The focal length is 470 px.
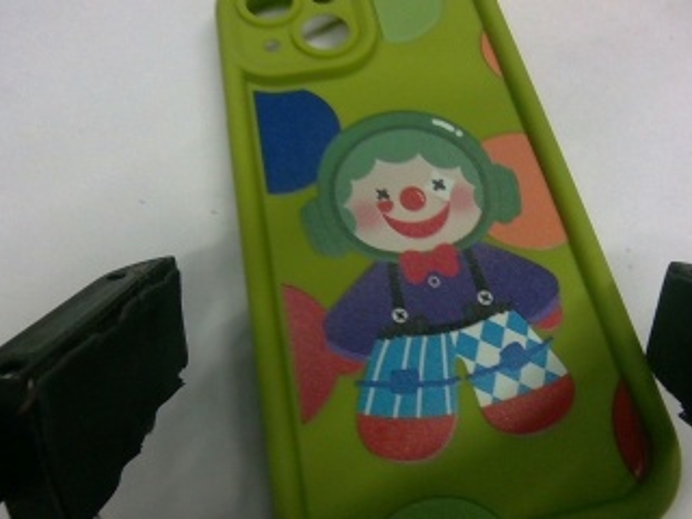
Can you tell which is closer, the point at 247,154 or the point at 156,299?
the point at 156,299

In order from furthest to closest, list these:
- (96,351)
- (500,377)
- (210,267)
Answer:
1. (210,267)
2. (500,377)
3. (96,351)

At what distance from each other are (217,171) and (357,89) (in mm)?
41

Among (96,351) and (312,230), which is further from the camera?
(312,230)

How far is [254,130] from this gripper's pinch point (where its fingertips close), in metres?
0.054

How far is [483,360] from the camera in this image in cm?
9.1

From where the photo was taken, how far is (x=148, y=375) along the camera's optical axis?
0.251ft

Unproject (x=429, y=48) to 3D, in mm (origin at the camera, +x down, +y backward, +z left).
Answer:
(-55, -121, -22)

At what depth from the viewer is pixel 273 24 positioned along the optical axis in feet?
0.403

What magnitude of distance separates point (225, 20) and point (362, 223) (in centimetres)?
6.7

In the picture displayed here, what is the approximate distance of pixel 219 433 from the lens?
99mm

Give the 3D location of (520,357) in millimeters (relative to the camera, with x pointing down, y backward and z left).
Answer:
(19, -91, -34)

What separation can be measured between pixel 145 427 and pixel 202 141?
0.247 feet

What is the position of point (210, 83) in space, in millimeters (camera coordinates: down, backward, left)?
(-49, -132, 37)

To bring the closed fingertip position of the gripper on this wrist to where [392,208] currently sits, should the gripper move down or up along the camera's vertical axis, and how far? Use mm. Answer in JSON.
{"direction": "up", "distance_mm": 19}

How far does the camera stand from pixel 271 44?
120 millimetres

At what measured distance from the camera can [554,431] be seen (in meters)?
0.086

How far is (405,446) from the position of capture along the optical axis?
86mm

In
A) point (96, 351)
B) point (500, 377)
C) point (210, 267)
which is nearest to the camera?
point (96, 351)

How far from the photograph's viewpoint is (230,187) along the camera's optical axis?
119mm

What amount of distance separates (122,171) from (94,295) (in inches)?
2.37

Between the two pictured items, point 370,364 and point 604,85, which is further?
point 604,85

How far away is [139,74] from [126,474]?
0.103 metres

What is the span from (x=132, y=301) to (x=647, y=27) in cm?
15.7

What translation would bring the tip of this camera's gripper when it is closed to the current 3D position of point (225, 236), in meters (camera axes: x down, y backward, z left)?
(-0.013, -0.002, 0.045)

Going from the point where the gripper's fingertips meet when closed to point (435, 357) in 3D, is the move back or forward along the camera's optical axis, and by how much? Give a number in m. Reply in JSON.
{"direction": "back", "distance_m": 0.021}

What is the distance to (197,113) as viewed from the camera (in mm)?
128
